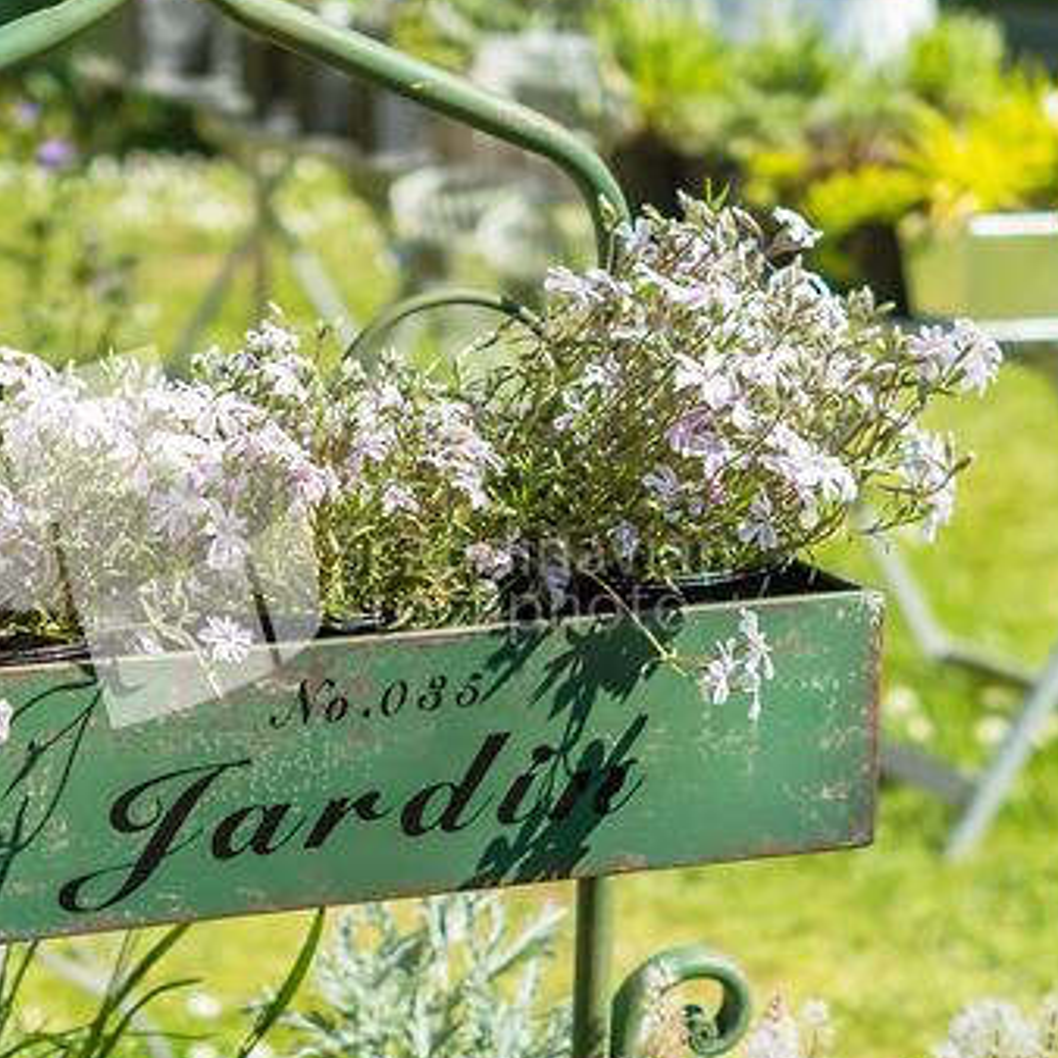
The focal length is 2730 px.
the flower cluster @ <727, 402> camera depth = 93.2 cm
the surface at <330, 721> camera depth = 93.7 cm
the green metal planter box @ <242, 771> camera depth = 93.0 cm
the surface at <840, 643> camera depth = 98.0 cm
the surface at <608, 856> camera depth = 98.0 cm
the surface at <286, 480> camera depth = 93.2 cm
